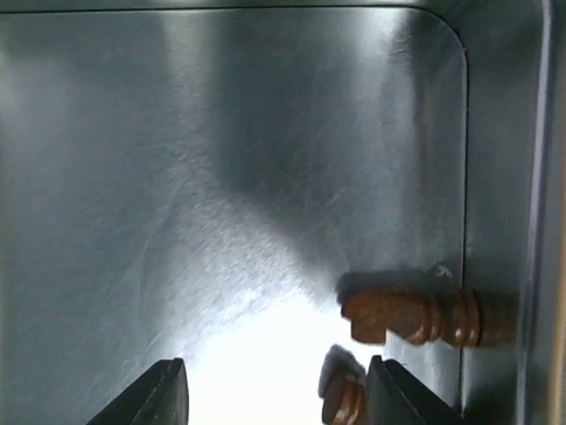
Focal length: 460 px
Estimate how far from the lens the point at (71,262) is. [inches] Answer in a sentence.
I'd estimate 5.7 inches.

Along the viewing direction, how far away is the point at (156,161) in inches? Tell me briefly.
Maybe 5.7 inches.

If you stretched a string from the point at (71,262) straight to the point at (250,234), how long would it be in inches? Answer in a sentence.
They're about 2.3 inches apart.

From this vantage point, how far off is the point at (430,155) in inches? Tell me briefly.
Maybe 5.7 inches.

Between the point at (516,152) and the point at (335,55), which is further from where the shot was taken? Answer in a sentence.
The point at (335,55) is farther.

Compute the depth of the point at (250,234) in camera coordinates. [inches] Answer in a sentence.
The depth is 5.8 inches.

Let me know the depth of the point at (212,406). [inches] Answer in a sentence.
The camera is 5.8 inches from the point at (212,406).

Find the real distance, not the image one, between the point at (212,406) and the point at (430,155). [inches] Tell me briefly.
4.2 inches or so.

